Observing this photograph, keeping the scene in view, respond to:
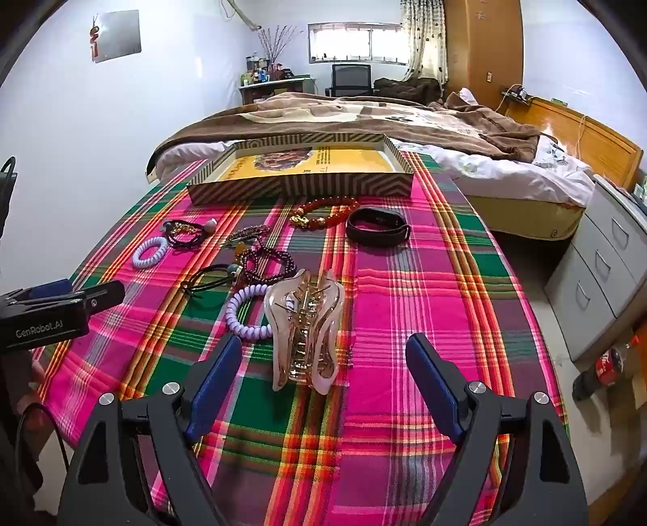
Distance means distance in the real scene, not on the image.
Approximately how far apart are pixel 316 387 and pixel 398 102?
2.157 metres

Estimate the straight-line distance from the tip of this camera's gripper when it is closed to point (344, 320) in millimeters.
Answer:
55

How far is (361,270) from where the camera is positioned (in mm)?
219

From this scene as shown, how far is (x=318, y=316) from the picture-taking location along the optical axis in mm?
133

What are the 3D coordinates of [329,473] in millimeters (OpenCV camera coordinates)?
(4, 112, 105)

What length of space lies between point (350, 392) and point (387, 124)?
1054 mm

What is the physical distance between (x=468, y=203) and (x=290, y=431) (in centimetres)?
35.2

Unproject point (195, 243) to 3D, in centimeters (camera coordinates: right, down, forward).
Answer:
(-14.4, -3.2, 25.8)

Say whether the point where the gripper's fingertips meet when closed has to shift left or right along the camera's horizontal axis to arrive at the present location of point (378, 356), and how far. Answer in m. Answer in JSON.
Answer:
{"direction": "right", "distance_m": 0.037}

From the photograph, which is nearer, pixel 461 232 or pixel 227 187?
pixel 461 232

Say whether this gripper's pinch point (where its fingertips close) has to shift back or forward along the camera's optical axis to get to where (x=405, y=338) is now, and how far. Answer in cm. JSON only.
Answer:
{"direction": "forward", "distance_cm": 3.8}

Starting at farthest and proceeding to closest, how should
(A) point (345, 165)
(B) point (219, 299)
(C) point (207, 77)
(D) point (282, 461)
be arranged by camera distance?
(C) point (207, 77) > (A) point (345, 165) > (B) point (219, 299) > (D) point (282, 461)

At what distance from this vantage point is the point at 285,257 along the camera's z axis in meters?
0.232

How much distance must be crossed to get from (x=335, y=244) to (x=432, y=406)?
188mm

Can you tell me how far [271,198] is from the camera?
0.330 m

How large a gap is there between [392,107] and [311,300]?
1803 millimetres

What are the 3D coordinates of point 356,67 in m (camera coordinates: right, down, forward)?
(0.382, -2.218, 2.019)

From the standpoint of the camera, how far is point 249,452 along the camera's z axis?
0.373ft

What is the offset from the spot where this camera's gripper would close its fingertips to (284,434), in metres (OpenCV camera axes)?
(-0.023, 0.059, -0.006)

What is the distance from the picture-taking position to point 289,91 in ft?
7.122

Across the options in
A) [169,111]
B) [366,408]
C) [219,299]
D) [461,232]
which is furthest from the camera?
[169,111]

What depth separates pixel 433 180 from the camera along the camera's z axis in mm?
361

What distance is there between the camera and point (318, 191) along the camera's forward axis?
320 millimetres

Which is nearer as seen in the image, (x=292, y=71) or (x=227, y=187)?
(x=227, y=187)

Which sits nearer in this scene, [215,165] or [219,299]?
[219,299]

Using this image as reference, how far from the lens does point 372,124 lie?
86.7cm

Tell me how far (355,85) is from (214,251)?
9.205 feet
